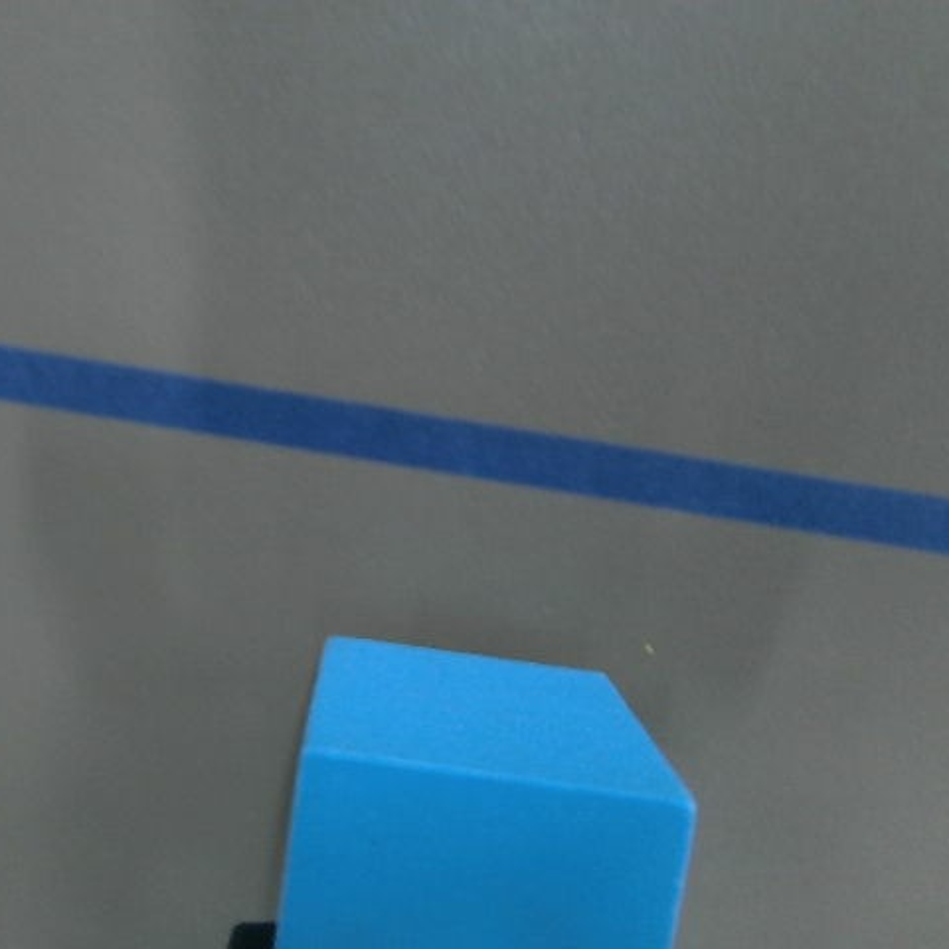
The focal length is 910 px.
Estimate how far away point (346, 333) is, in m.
0.188
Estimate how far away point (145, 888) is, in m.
0.201
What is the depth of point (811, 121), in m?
0.177
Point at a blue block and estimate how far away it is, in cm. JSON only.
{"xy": [489, 801], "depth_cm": 11.9}
